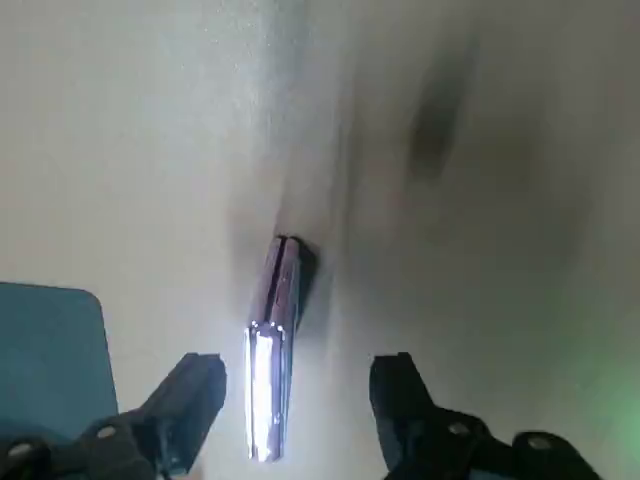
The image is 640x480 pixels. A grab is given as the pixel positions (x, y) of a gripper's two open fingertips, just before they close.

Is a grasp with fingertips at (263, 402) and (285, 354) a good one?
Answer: No

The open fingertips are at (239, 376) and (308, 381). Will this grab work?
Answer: Yes

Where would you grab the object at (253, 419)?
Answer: [[233, 346], [313, 351]]

